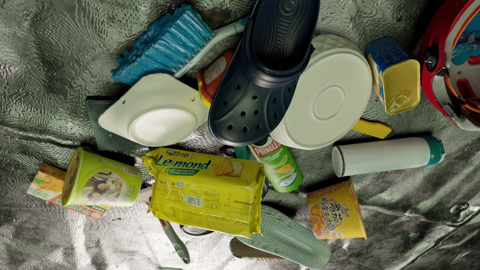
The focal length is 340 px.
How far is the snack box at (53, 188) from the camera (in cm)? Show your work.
Edge pixels: (34, 177), (109, 207)
Real size across the view ≈ 16.6 cm
Size in the image = sqrt((109 - 34)^2 + (207 - 177)^2) = 81 px
Distance = focal length * real size / size in the image = 340 * 16.6 / 81 = 69.7 cm
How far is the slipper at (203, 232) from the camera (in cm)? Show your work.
Edge pixels: (184, 232), (269, 187)
Real size across the view ≈ 22.1 cm
Size in the image = sqrt((269 - 184)^2 + (232 - 187)^2) = 96 px
Distance = focal length * real size / size in the image = 340 * 22.1 / 96 = 78.3 cm
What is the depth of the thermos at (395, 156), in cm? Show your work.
Edge pixels: (332, 162), (444, 148)
Real size across the view ≈ 23.7 cm
Size in the image = sqrt((444 - 332)^2 + (162 - 148)^2) = 113 px
Distance = focal length * real size / size in the image = 340 * 23.7 / 113 = 71.3 cm
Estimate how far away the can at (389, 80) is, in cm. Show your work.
Edge pixels: (384, 37), (405, 111)
Real size across the view ≈ 12.8 cm
Size in the image = sqrt((405 - 384)^2 + (111 - 37)^2) = 77 px
Distance = focal length * real size / size in the image = 340 * 12.8 / 77 = 56.5 cm
